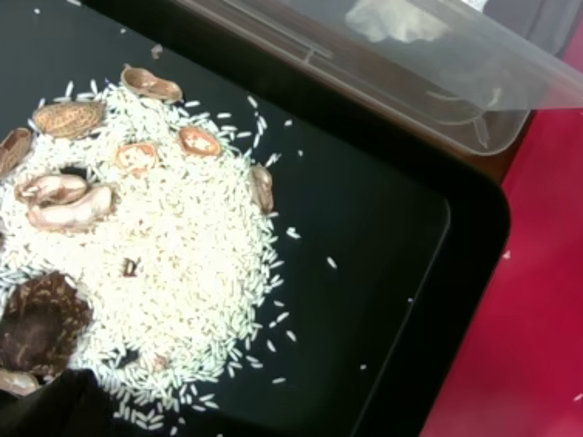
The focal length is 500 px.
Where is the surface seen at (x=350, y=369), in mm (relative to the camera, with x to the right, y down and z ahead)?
(31, 79, 260)

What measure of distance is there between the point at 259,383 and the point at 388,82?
16.3 cm

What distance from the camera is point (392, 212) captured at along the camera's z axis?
0.26 meters

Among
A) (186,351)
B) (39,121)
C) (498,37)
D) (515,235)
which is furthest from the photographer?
(515,235)

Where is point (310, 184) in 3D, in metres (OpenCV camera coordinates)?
(0.010, -0.017, 0.247)

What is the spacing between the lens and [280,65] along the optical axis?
0.680ft

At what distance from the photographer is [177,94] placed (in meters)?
0.23

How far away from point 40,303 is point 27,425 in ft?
0.49

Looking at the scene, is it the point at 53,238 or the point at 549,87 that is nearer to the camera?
the point at 549,87

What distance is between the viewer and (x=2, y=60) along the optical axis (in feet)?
0.72

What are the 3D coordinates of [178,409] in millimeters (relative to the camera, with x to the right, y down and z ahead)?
(-53, 92, 247)

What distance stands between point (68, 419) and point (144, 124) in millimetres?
164

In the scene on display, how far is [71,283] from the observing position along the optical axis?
227mm

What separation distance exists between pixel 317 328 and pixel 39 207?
136 millimetres

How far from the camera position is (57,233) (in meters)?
0.23

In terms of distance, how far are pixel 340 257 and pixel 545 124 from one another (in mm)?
139

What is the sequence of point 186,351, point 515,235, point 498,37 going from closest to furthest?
point 498,37, point 186,351, point 515,235

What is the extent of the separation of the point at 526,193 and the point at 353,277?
11.0cm

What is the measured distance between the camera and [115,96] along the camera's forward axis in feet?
0.75

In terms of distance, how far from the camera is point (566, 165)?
0.27m

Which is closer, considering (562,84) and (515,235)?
(562,84)

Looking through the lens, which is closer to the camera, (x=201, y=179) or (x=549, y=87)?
(x=549, y=87)

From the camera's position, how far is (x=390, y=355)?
0.26 meters
